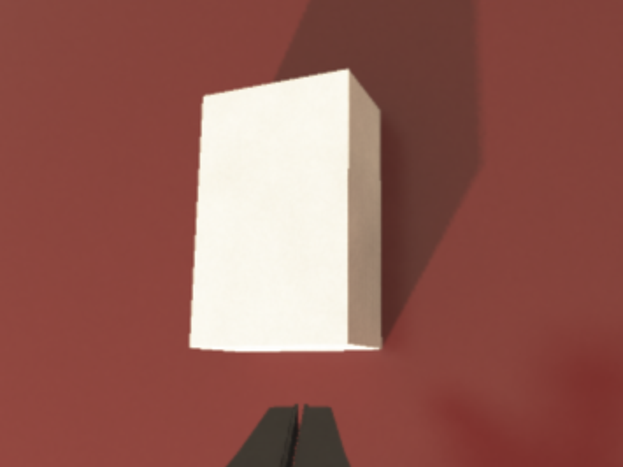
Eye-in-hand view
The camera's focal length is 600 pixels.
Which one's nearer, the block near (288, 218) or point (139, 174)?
The block near (288, 218)
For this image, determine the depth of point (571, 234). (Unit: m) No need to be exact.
Roughly 0.14 meters
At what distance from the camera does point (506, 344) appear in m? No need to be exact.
Roughly 0.14 meters
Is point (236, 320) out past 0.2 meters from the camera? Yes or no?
No
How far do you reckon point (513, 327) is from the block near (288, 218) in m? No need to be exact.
Roughly 0.06 meters
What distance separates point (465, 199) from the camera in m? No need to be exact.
Roughly 0.16 meters
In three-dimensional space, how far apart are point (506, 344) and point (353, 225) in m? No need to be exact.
Roughly 0.05 meters
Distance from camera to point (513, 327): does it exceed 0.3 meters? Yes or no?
No
